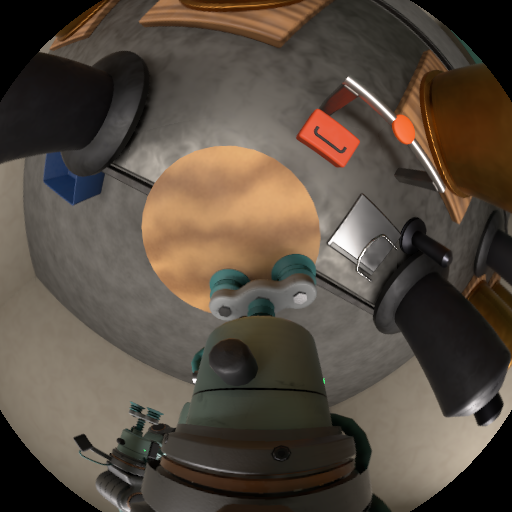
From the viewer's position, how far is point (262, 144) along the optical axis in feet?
1.226

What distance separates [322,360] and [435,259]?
7.841 ft

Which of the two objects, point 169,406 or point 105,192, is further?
point 169,406

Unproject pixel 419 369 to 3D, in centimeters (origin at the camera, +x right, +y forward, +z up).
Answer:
(345.1, 210.9, -239.6)

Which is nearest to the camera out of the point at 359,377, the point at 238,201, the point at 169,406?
the point at 238,201

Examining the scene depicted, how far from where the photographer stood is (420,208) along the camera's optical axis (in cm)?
40.9

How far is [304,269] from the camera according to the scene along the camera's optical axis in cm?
10.9

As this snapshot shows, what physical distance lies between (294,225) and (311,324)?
1.924 metres

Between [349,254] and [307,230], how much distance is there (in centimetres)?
43.5

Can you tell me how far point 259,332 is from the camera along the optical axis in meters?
0.058

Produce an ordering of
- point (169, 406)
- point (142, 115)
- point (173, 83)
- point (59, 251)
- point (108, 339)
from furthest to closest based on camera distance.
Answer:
point (108, 339) > point (169, 406) > point (59, 251) > point (142, 115) > point (173, 83)

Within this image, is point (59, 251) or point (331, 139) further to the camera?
point (59, 251)

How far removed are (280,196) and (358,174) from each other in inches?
16.78

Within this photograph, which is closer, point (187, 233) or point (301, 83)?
point (187, 233)

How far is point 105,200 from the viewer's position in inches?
47.82

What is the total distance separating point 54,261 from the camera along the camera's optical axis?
1.589m

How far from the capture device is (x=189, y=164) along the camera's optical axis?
9.5cm

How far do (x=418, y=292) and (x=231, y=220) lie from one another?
2.183 ft

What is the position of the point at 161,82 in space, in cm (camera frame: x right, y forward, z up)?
(-25.9, 27.7, 47.5)

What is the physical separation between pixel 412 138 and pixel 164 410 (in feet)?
12.814

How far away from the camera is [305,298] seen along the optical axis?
0.336ft

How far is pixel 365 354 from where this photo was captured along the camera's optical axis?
214.8 cm

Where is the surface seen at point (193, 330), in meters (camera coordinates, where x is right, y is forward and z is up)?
(-0.731, 1.897, -0.872)
